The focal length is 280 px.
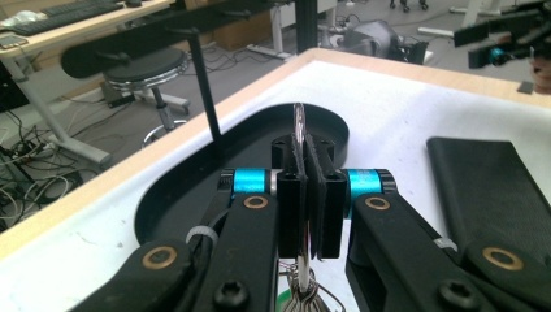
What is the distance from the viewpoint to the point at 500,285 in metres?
0.05

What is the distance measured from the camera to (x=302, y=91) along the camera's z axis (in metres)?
0.53

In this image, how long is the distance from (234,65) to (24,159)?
1542 mm

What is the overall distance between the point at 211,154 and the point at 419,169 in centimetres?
26.6

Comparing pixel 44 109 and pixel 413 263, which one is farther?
pixel 44 109

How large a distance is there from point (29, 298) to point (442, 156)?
0.46 m

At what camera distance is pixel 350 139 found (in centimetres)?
40.5

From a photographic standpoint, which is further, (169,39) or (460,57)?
(460,57)

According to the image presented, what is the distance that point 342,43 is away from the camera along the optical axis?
212.6 cm

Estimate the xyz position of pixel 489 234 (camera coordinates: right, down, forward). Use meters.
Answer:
(0.192, 0.071, 0.252)

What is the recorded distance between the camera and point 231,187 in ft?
0.29

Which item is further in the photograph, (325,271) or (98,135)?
(98,135)

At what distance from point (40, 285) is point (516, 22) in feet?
1.93

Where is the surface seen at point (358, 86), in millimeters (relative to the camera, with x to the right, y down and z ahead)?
(153, -129, 524)

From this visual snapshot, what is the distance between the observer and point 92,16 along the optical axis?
48.96 inches

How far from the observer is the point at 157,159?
0.43 meters

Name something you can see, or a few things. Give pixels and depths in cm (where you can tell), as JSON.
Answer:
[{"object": "case", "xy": [480, 189], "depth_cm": 29.2}, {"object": "ring", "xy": [299, 139]}, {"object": "tray", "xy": [169, 195], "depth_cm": 34.3}]

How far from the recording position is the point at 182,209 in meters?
0.33
